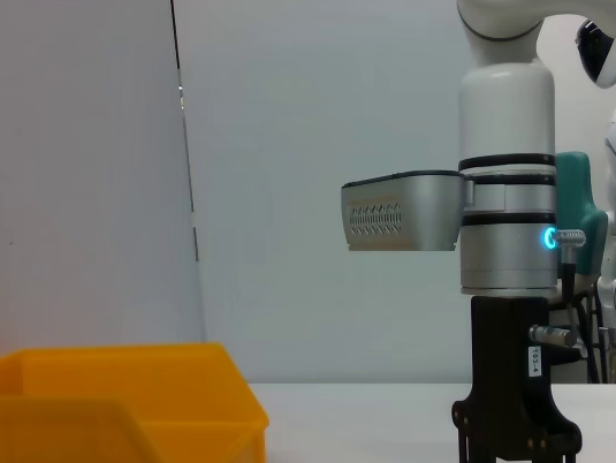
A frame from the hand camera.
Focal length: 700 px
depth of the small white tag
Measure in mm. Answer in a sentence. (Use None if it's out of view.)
It's 375 mm away.
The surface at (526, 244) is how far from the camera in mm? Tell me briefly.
Roughly 380 mm.
